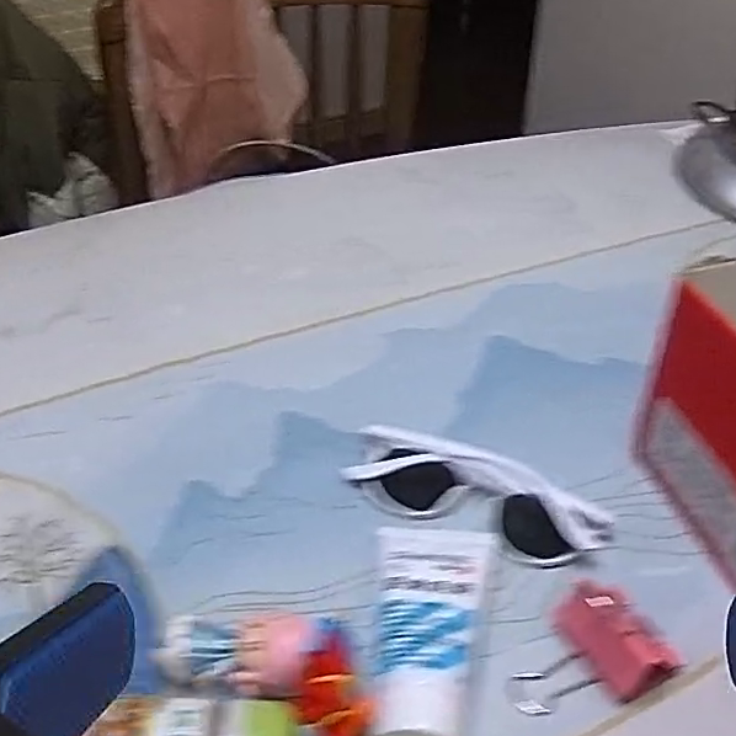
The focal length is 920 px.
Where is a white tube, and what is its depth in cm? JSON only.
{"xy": [431, 570], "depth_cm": 39.0}
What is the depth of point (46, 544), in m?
0.403
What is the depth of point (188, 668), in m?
0.341
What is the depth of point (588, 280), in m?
0.611
